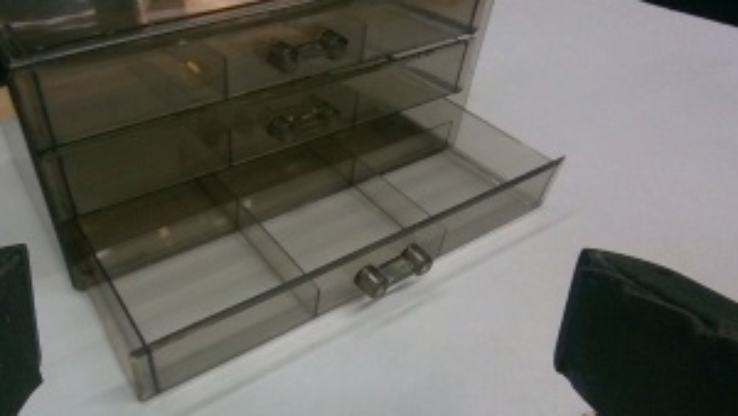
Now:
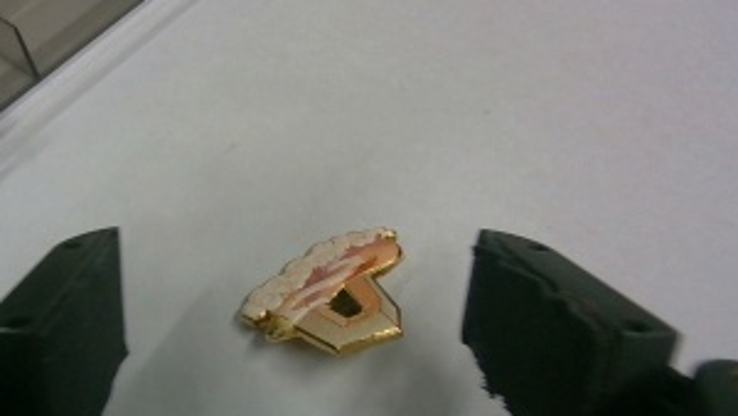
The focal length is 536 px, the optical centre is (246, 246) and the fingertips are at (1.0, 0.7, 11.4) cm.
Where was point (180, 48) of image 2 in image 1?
[525, 261]
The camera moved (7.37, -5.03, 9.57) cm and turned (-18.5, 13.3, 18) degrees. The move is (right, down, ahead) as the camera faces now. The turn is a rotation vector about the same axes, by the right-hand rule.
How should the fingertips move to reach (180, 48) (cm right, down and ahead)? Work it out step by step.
Match in image 1: (525, 261)
Lens distortion: small
Without the rotation = (525, 261) rotated by (18.5, -13.3, -18) degrees = (360, 24)
Shift in x = 360 − 180 = 180 px
Pixels from centre = 360 − 246 = 114 px
Depth = (focal length × move right − pixels from centre × move ahead) ÷ shift = (536 × 7.37 − 114 × 9.57) ÷ 180 = (3950.32 − 1090.98) ÷ 180 = 2859.34 ÷ 180 = 15.9 cm
Right of the camera = (x − centre x) × depth ÷ focal length = (180 − 246) × 15.9 ÷ 536 = -2.0 cm
Down from the camera = (y − centre y) × depth ÷ focal length = (48 − 246) × 15.9 ÷ 536 = -5.9 cm
Offset = (right, down, depth) − fingertips = (-2.0, -5.9, 15.9) − (1.0, 0.7, 11.4) = (-3.0, -6.6, 4.5) cm
Would closing now pinch that exact spot? no
